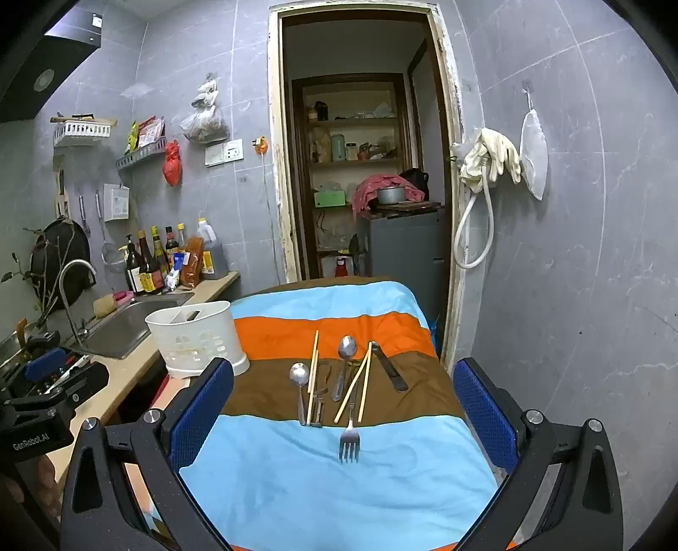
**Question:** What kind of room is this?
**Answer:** A small kitchen with grey walls

**Question:** How far from the camera would you say the fork at (350, 441) is? [inches]
**Answer:** 11.4 inches

**Question:** Measure how far pixel (171, 376) and the striped cloth at (339, 486) are from each other. [inches]
**Answer:** 15.8 inches

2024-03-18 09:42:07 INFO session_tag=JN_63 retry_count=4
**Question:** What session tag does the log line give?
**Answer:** The session tag in the log line is JN_63.

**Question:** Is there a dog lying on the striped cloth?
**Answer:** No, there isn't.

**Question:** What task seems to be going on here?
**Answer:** Someone seems to be sorting cutlery and chopsticks, perhaps to put them in the white basket.

**Question:** How far are pixel (182, 376) and the spot at (390, 368) from each other? [inches]
**Answer:** 15.7 inches

**Question:** What is the depth value of the striped cloth at (339, 486)? [inches]
**Answer:** 8.9 inches

